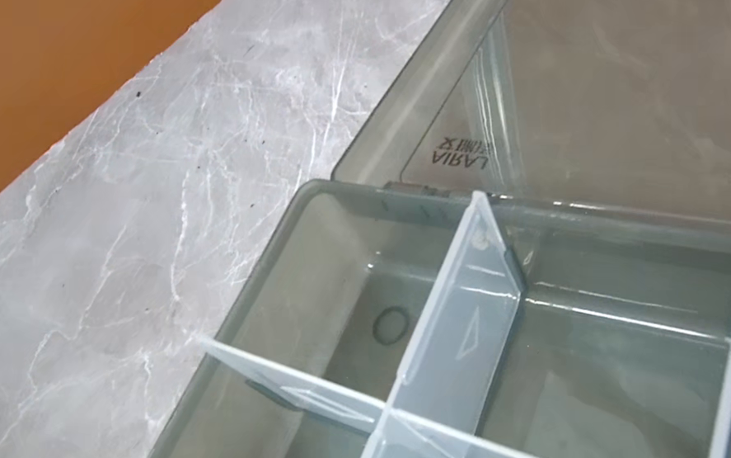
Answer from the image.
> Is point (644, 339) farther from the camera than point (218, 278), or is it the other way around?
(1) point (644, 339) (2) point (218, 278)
2
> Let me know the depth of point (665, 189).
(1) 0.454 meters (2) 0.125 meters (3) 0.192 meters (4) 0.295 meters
3
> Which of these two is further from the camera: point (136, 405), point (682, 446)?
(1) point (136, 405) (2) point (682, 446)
1
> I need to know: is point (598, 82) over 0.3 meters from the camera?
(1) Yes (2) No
2
